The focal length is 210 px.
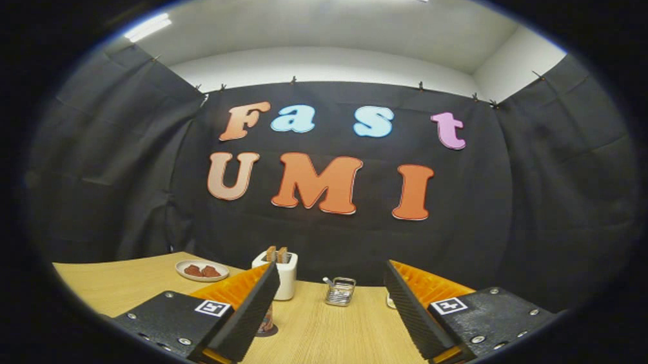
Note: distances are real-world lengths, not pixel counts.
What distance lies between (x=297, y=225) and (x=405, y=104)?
2.903 feet

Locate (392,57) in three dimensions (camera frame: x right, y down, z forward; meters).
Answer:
(0.674, -1.426, 1.663)

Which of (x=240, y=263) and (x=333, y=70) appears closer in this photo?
(x=240, y=263)

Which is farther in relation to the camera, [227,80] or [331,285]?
[227,80]

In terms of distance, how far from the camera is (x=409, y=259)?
828 millimetres

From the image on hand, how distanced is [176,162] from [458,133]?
5.120ft

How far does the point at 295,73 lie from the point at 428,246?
1713mm

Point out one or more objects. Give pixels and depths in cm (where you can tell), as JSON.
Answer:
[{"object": "small white round plate", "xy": [202, 270], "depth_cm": 68.7}, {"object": "white toaster", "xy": [286, 277], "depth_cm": 57.5}, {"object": "small patterned bottle", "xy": [266, 322]}, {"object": "small shiny metal wire basket", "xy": [340, 291]}, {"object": "light wooden table", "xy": [320, 338], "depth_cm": 38.3}]

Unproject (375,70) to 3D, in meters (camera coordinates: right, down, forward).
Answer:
(0.454, -1.150, 1.601)

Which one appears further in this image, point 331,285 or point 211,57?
point 211,57

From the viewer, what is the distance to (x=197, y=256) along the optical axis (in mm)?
960

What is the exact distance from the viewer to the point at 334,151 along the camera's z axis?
3.173 ft

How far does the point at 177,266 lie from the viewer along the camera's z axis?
63.1 centimetres

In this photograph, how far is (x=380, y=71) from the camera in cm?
160.0

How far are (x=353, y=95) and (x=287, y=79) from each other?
806mm

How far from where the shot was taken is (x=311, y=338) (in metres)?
0.38

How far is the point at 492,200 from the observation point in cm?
81.6

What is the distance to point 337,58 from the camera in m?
1.63
